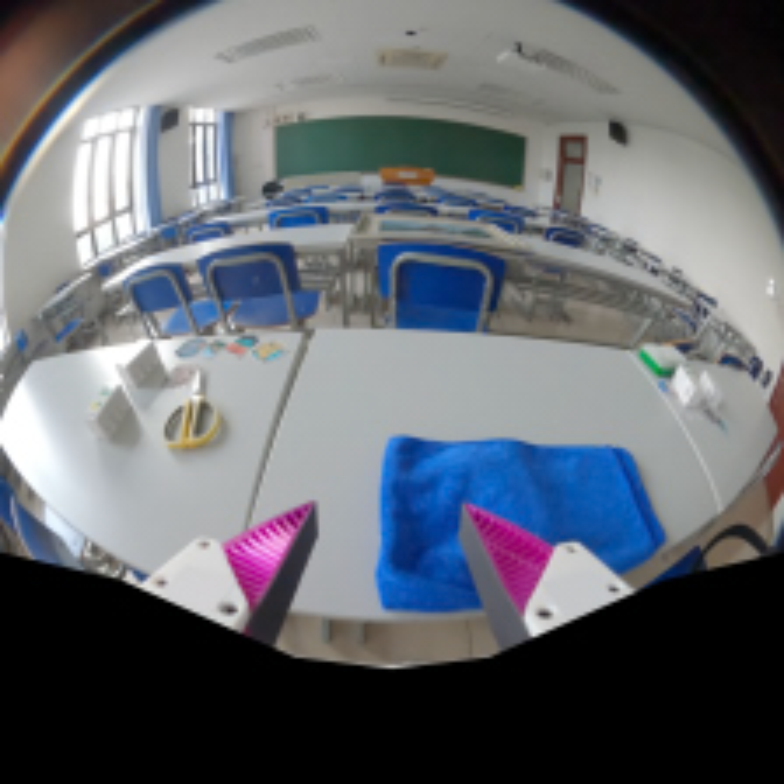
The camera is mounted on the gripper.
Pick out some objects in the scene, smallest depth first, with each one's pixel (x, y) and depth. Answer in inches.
blue towel: [596, 498]; 9.4 in
yellow-handled scissors: [197, 421]; 12.5 in
small white box: [145, 365]; 14.8 in
blue chair: [152, 288]; 34.9 in
blue chair: [449, 288]; 35.0 in
blue chair: [264, 278]; 37.3 in
blue chair: [218, 229]; 59.2 in
blue chair: [309, 211]; 64.4 in
blue chair: [512, 225]; 66.4 in
blue chair: [561, 236]; 67.0 in
green chalkboard: [362, 141]; 191.0 in

